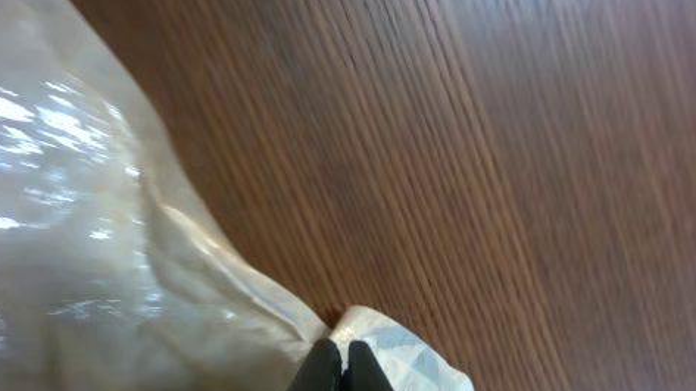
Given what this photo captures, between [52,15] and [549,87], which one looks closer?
[52,15]

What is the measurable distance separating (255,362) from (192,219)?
0.04 metres

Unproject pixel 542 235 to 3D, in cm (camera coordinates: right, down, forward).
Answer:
(6.1, 1.3, 15.1)

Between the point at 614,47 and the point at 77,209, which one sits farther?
the point at 614,47

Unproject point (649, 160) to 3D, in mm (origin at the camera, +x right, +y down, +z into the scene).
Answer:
(95, -11, 151)

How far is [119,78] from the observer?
0.13 meters

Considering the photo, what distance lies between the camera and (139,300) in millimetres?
127

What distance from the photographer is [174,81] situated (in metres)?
0.13

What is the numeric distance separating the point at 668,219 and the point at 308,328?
0.12m

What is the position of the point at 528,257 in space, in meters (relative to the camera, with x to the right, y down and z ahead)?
(0.057, 0.020, 0.152)

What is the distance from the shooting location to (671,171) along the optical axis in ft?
0.50

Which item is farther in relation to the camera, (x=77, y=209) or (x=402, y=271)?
(x=402, y=271)

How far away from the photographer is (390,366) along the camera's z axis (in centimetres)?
14.1

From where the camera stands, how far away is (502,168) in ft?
0.48

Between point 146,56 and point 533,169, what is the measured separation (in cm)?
11.7

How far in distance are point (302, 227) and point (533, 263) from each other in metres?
0.07

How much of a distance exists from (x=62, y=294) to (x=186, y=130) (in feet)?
0.18

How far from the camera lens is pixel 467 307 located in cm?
15.2

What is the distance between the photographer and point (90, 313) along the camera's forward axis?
125 millimetres

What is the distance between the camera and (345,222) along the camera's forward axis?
0.467 ft

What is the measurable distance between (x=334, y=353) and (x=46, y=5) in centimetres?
11.5
